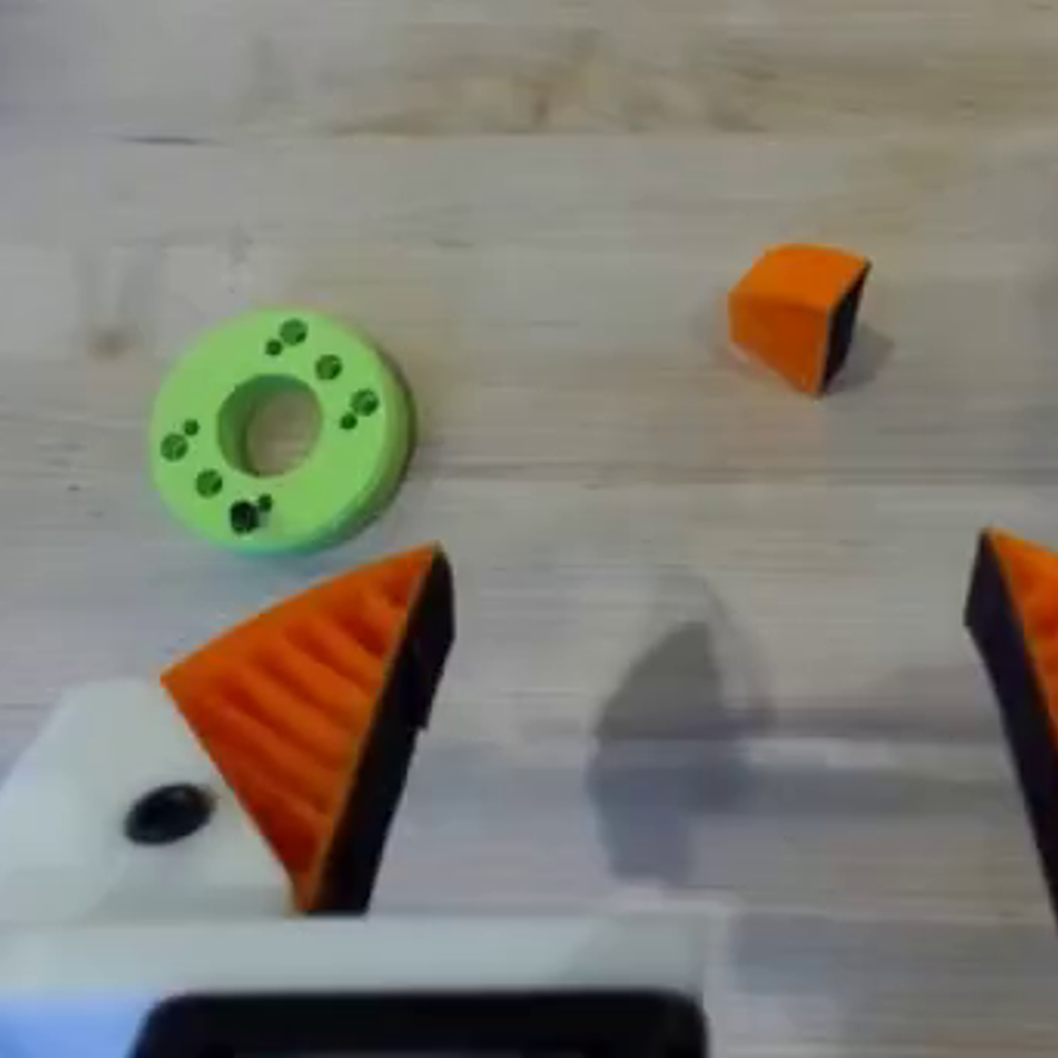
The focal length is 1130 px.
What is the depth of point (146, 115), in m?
0.446
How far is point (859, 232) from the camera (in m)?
0.424
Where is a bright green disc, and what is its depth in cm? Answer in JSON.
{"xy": [279, 350], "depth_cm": 40.9}
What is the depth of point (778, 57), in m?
0.440
